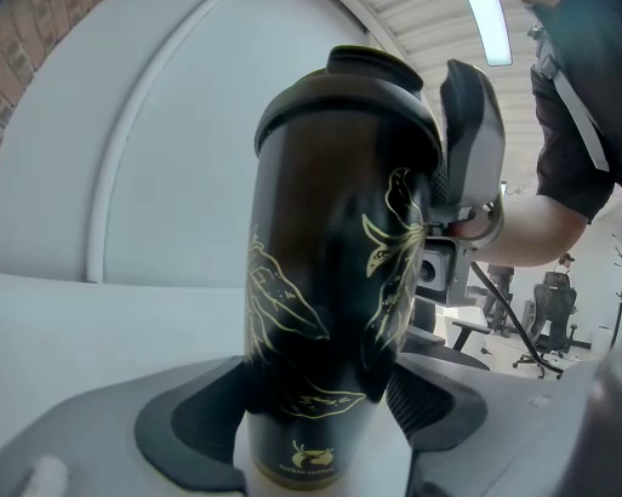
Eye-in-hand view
<question>How big is the depth gap between the point at (186,229) and the point at (306,136)? Reply in plain English.</question>
<answer>375 mm, approximately.</answer>
<question>Say the depth of the point at (325,335). Reply in plain English.</question>
<answer>I'd estimate 63 mm.</answer>
<question>Which one is closer to the lens, the travel cup @ (321,266) or the point at (163,196), in this image? Reply in plain English.</question>
<answer>The travel cup @ (321,266).</answer>
<question>Tell me whether the point at (386,183) is closer to the camera than the point at (184,196).</question>
<answer>yes</answer>
<question>How far from the camera would you say the point at (325,204) is? Reply in plain English.</question>
<answer>That's 64 mm.</answer>
<question>dist the travel cup @ (321,266) to the point at (306,136)? Reply in plain English.</question>
<answer>About 50 mm, straight-line.</answer>
